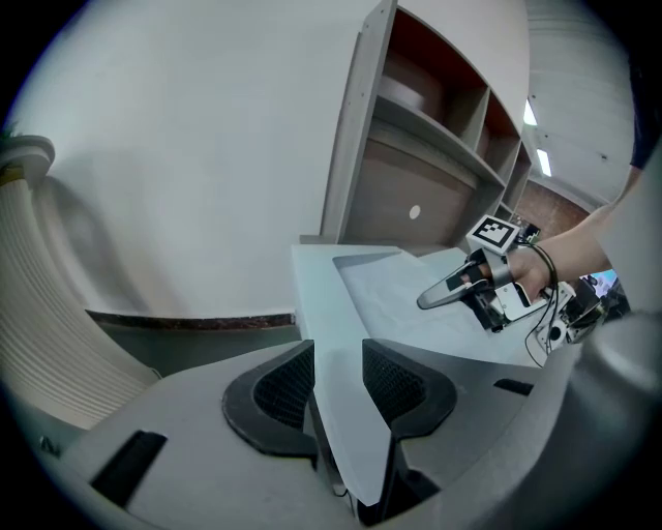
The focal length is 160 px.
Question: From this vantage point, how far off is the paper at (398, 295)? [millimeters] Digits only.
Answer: 248

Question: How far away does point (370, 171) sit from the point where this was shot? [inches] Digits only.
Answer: 14.4

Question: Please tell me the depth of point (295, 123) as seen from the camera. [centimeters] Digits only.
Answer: 26.2

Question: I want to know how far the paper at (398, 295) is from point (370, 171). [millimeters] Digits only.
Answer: 317

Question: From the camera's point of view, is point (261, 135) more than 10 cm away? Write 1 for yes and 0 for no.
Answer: 1

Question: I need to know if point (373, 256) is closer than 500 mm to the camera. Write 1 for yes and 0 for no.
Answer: 1

